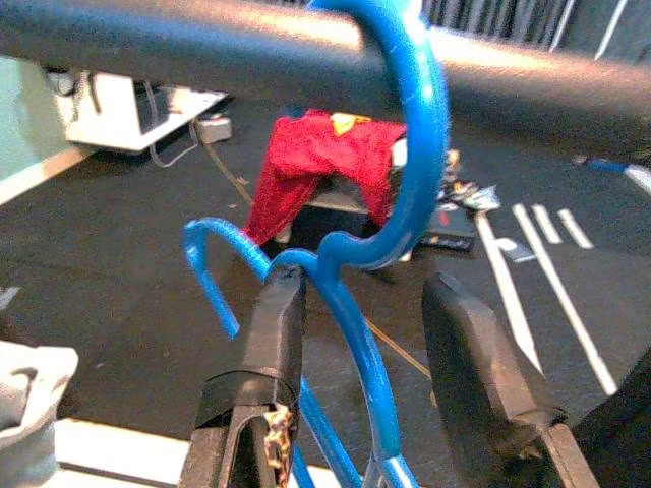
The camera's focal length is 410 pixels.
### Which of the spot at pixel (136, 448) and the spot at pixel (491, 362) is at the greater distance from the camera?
The spot at pixel (136, 448)

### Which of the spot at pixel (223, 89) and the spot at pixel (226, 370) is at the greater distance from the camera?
The spot at pixel (223, 89)

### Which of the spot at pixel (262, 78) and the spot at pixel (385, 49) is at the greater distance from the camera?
The spot at pixel (262, 78)

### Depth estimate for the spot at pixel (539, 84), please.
8.0 cm

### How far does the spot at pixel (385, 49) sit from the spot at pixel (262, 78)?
3.3 cm

